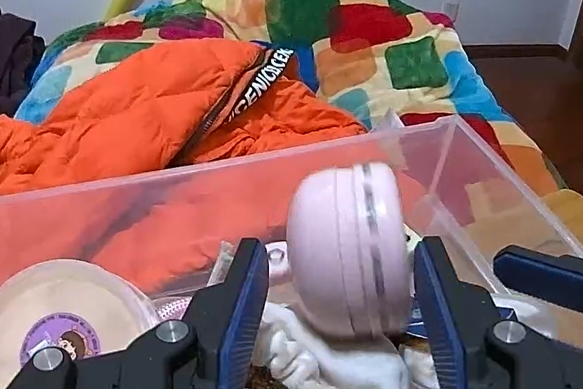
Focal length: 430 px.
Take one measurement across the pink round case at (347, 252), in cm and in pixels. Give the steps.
True span ≈ 5.5 cm
Opposite edges: (337, 168), (358, 342)
Span in the image = sqrt((358 - 337)^2 + (342 - 168)^2) = 175 px
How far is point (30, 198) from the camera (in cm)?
15.3
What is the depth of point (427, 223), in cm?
25.6
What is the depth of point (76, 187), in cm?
16.3
